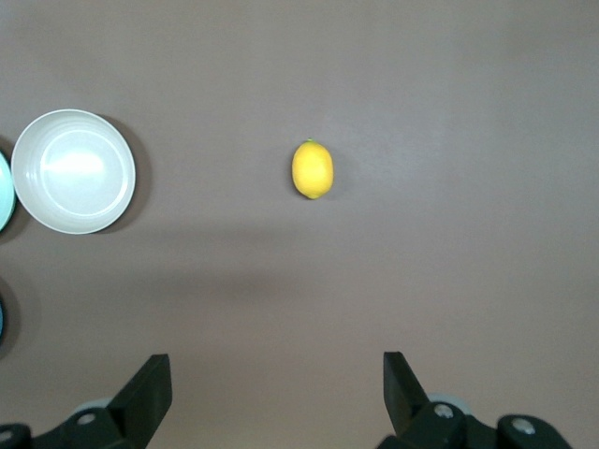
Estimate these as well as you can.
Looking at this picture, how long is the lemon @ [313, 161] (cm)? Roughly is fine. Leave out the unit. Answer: 9
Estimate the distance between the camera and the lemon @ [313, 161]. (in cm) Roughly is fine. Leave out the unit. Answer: 54
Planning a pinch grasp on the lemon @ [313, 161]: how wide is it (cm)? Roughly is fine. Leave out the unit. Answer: 6
